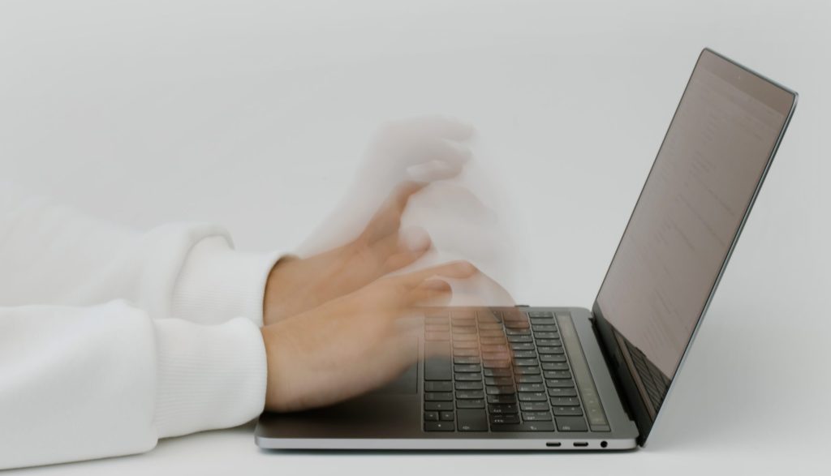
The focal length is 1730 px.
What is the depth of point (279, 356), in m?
0.963
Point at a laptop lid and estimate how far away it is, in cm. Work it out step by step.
Position in the image: (686, 225)
Endpoints: (639, 441), (746, 69)
Span in pixels = sqrt((746 - 639)^2 + (441 - 69)^2) = 387 px
Actual span: about 21.6 cm
Depth = focal length * actual span / span in pixels = 1730 * 21.6 / 387 = 96.6 cm
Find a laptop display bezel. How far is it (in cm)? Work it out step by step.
Position in the image: (612, 334)
Endpoints: (638, 440), (755, 71)
Span in pixels = sqrt((755 - 638)^2 + (440 - 71)^2) = 387 px
Actual span: about 22.1 cm
Depth = focal length * actual span / span in pixels = 1730 * 22.1 / 387 = 98.8 cm
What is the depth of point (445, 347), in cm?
103.9
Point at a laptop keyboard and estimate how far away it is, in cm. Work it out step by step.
Position in the image: (501, 374)
Endpoints: (426, 352), (599, 404)
Span in pixels = sqrt((599 - 426)^2 + (404 - 352)^2) = 181 px
Actual span: about 10.4 cm
Depth = focal length * actual span / span in pixels = 1730 * 10.4 / 181 = 99.4 cm
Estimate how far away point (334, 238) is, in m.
1.170
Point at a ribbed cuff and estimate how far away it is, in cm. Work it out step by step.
Position in the image: (208, 375)
Endpoints: (157, 430), (255, 326)
Span in pixels = sqrt((255 - 157)^2 + (430 - 326)^2) = 143 px
Actual span: about 7.9 cm
Depth = focal length * actual span / span in pixels = 1730 * 7.9 / 143 = 95.6 cm
